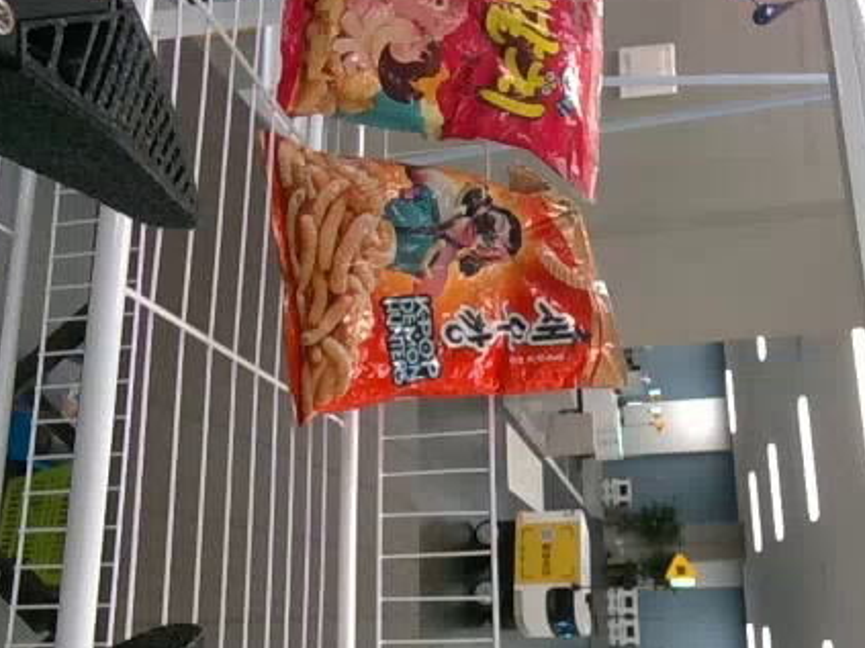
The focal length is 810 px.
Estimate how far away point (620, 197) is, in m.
1.65
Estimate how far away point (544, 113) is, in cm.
51.9
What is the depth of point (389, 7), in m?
0.48
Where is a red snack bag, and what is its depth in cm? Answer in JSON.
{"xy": [434, 37], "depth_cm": 49.3}
